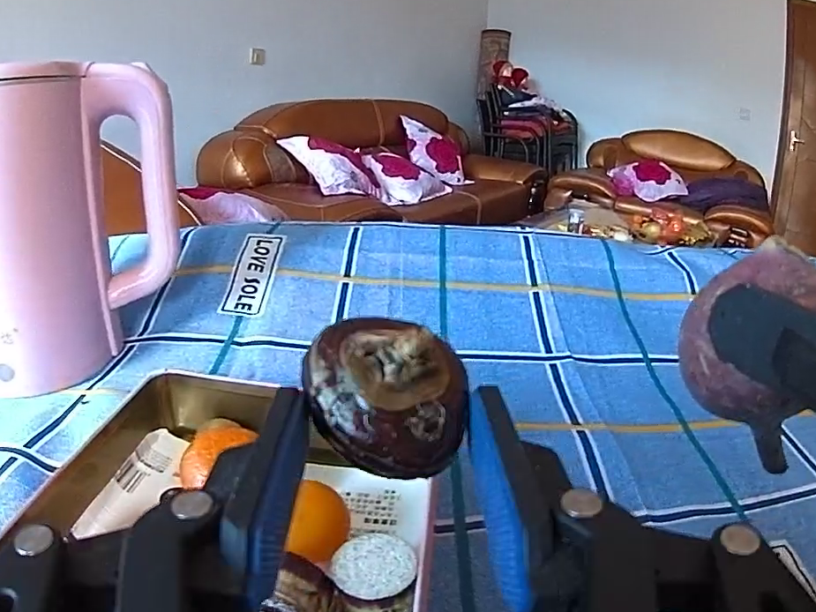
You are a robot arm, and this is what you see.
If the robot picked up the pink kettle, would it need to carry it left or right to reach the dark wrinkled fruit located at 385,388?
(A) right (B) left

(A)

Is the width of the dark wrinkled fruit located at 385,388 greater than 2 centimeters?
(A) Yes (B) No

(A)

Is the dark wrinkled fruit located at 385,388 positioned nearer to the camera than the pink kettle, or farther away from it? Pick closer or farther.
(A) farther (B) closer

(B)

